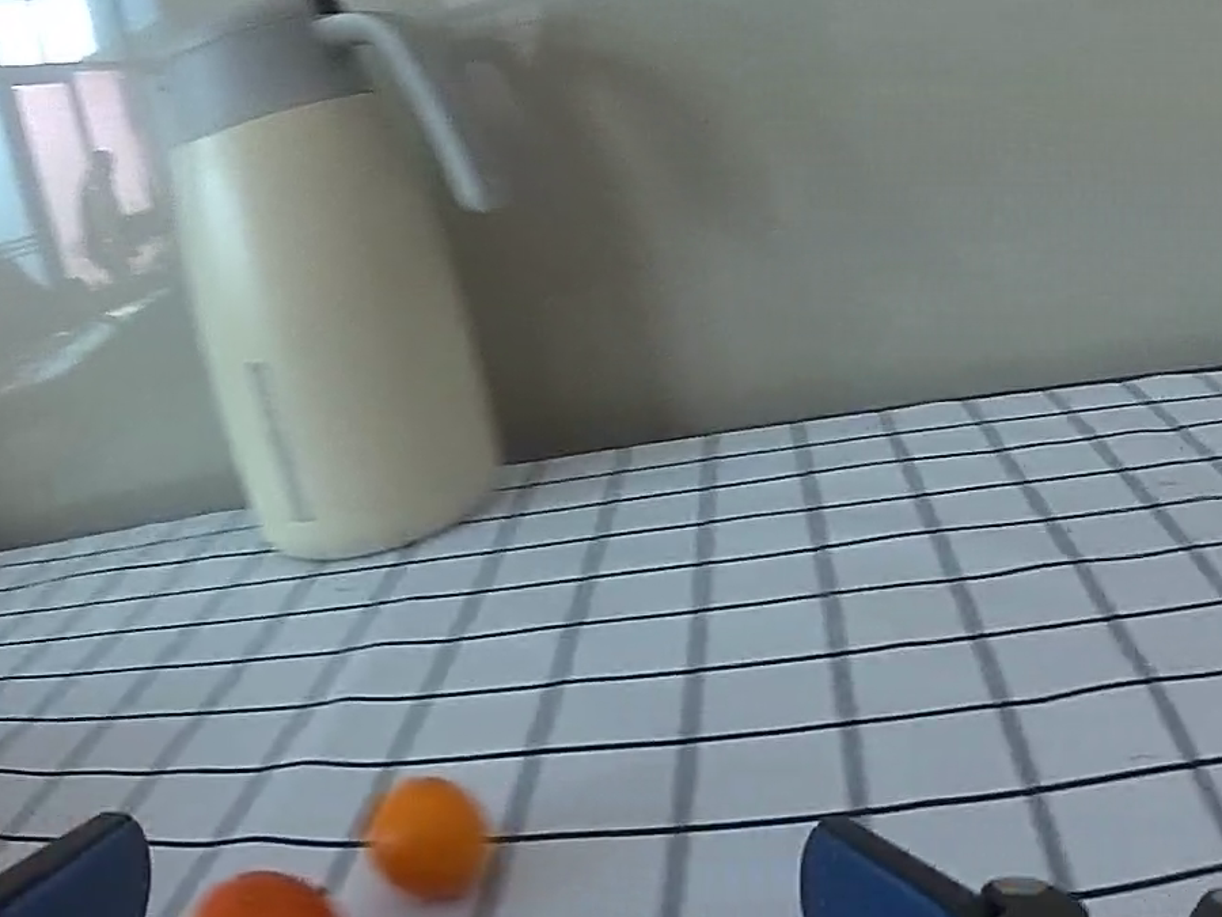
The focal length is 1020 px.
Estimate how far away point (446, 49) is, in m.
0.506
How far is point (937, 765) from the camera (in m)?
0.249
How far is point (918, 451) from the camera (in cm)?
44.3
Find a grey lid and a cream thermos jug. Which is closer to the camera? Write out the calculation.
Grey lid: at (257, 64), depth ≈ 40.9 cm
Cream thermos jug: at (340, 359), depth ≈ 45.3 cm
Depths: 40.9 < 45.3
Closer to the camera: grey lid
